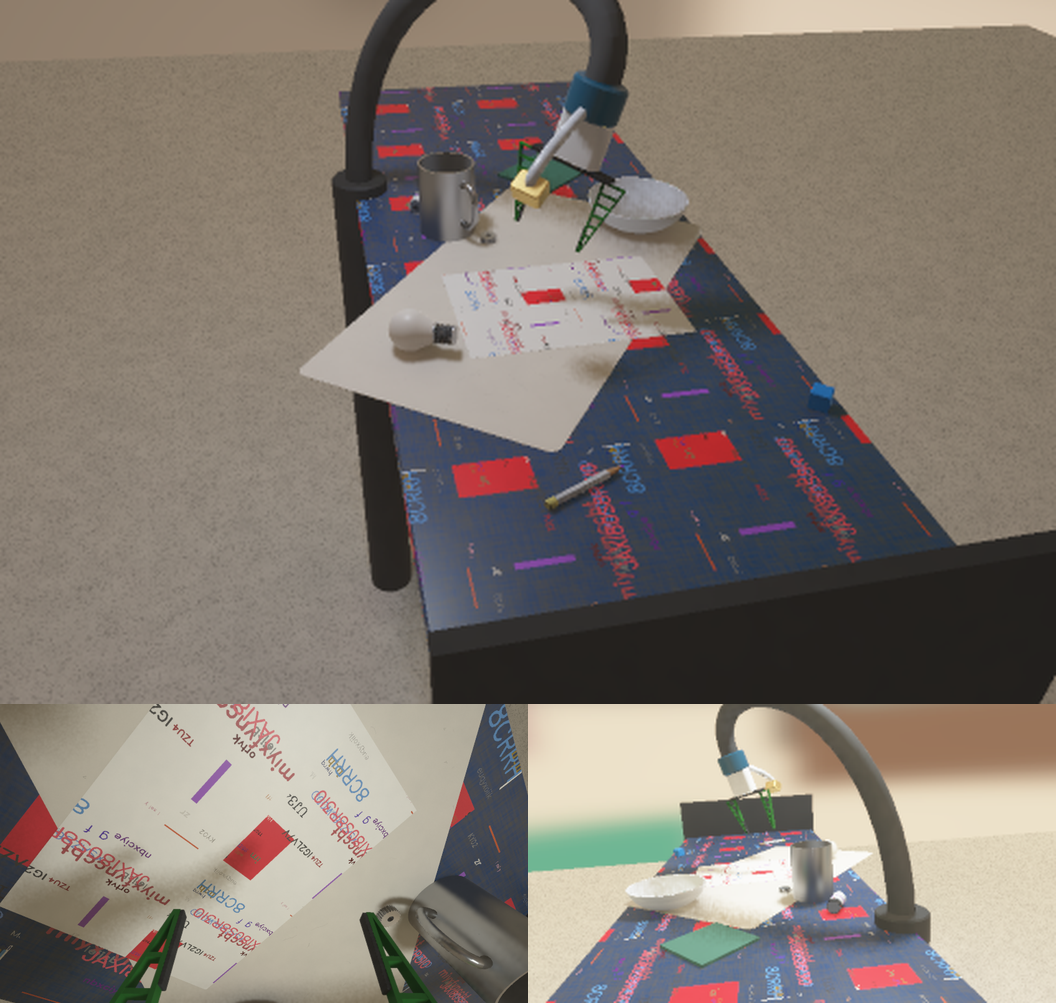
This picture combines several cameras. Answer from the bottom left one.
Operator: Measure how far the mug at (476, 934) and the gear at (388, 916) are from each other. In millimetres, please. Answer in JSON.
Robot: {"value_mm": 77}
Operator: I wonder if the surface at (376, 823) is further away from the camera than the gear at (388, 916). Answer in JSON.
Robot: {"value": false}
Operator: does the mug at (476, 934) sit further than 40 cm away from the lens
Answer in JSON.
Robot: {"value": false}
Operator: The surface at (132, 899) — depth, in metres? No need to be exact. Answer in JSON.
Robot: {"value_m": 0.23}
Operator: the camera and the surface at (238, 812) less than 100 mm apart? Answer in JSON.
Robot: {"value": false}
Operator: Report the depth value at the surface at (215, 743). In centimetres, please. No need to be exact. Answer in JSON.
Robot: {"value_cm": 18}
